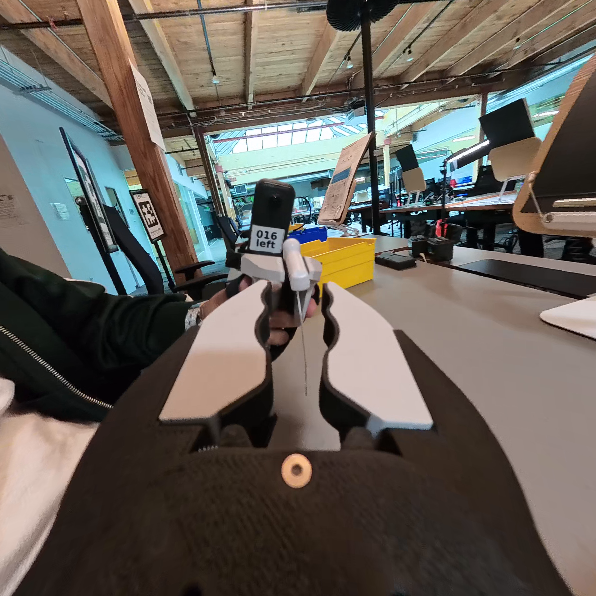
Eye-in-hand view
> Let me know the depth of the surface at column 26, row 227.
306.6 centimeters
> how far the surface at column 226, row 357 from the surface at column 283, row 53
584.2 centimeters
> How far is the surface at column 8, row 589 away from the surface at column 89, row 256?
472.1 centimeters
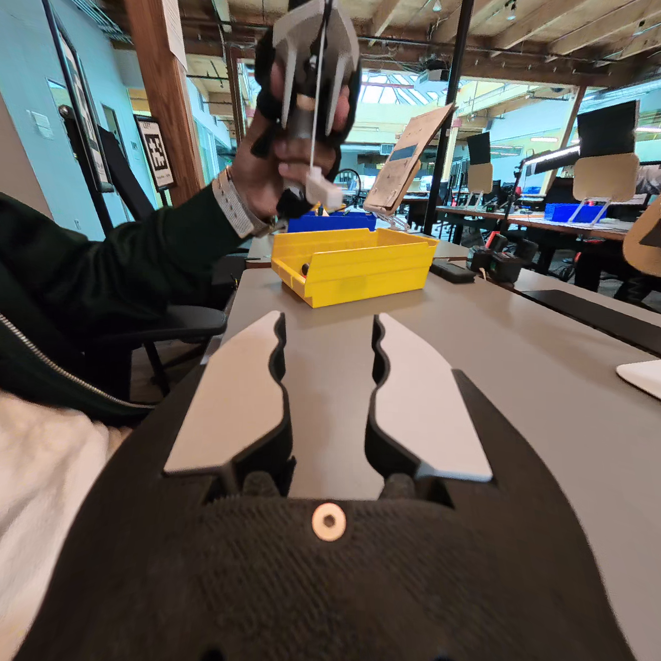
> Let me know the depth of the surface at column 581, row 187.
165.2 centimeters
> how far the surface at column 573, row 199 from the surface at column 486, row 459
382.8 centimeters
> How far is the surface at column 297, row 279 away from the surface at column 421, row 1?
617.0 centimeters
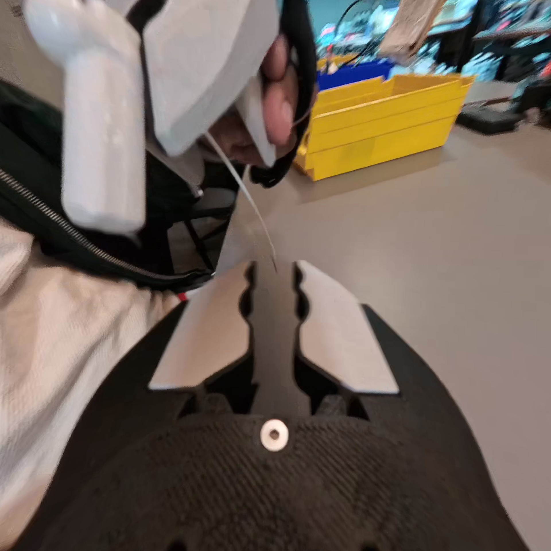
> Let me know the depth of the surface at column 436, row 342.
18.3 centimeters
> how far the surface at column 343, row 43 from the surface at column 274, row 451
646.6 centimeters
> How far is the surface at column 172, row 388 away from the surface at column 347, row 99?
65.6 centimeters
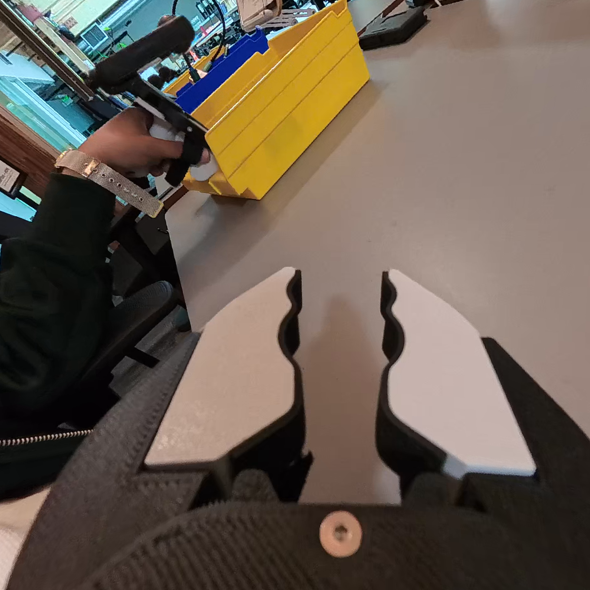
> Let me know the depth of the surface at column 532, row 583.
4.2 centimeters
> how far the surface at column 357, row 403 from the surface at column 240, row 433
14.4 centimeters
> How far is the surface at column 47, row 202 away from the surface at column 11, row 28?
623.6 centimeters
